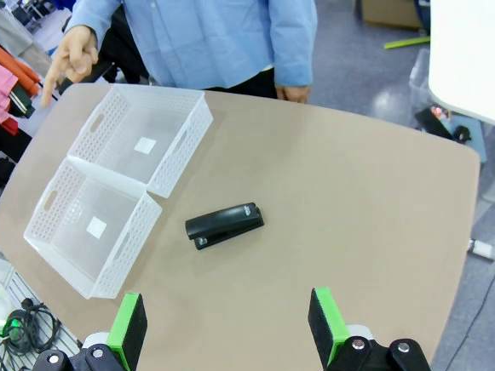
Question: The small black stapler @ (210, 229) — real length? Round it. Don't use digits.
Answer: Five inches

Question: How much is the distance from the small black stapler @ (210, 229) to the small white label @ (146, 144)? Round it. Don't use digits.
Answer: Twelve inches

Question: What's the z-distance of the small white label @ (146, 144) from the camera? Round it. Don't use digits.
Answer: Twenty-six inches

